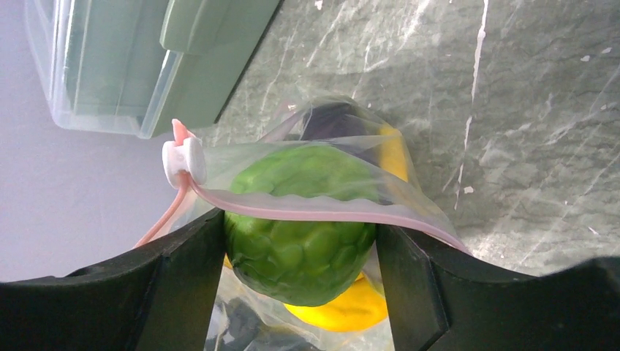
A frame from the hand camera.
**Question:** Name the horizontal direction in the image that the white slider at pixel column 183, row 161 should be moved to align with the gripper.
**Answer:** right

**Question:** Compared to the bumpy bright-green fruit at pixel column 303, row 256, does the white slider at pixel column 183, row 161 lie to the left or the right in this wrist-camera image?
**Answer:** left

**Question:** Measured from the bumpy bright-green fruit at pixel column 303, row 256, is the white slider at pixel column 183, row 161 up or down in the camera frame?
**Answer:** up

